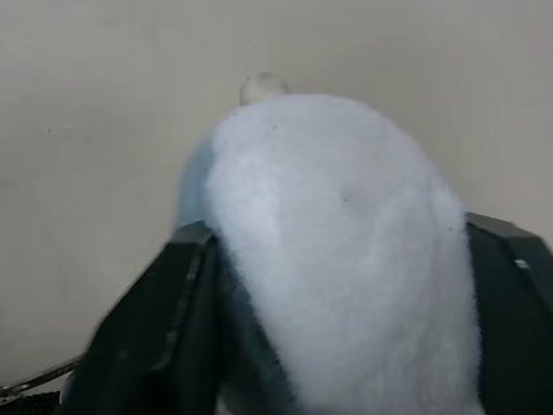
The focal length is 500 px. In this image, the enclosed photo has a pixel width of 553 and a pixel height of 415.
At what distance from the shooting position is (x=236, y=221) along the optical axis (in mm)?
80

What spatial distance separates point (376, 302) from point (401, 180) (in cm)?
2.3

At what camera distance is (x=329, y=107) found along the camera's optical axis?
0.302ft

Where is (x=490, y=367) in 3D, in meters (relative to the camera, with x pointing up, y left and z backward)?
(-0.025, -0.033, -0.078)

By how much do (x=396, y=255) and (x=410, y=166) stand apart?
19 mm

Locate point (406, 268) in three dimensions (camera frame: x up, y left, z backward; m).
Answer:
(-0.009, -0.020, -0.078)

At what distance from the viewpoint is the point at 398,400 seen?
0.246 feet

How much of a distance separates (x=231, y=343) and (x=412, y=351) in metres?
0.028

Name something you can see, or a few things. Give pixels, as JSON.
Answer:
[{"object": "small metal chain", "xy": [22, 389]}]

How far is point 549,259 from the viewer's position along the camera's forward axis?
7.5 cm

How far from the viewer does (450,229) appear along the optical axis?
8.6 centimetres

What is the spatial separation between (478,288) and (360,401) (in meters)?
0.027

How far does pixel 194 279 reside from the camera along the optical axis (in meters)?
0.071

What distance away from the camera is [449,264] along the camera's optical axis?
0.083 m

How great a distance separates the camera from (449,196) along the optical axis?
91 mm
